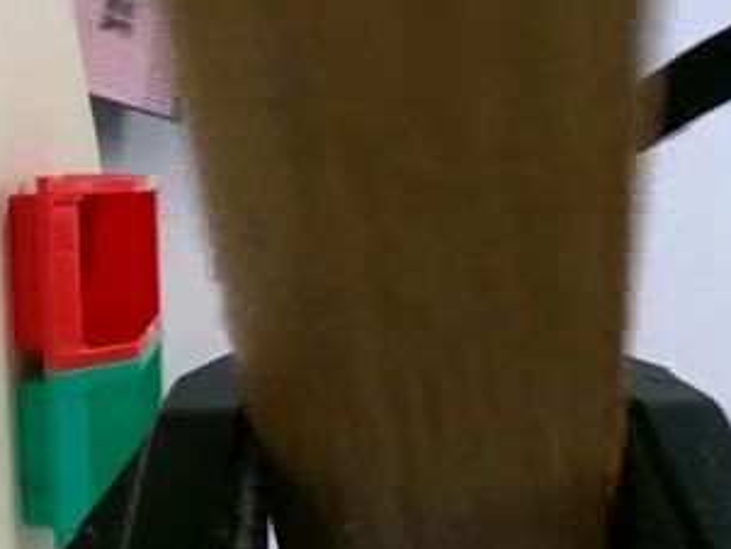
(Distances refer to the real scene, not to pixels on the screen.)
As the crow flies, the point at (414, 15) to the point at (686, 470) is 1.4in.
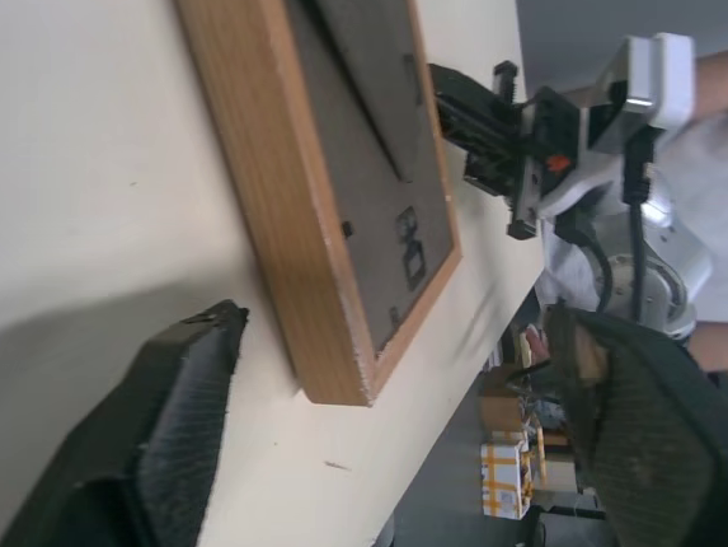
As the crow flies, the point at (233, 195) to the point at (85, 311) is 1.9in.
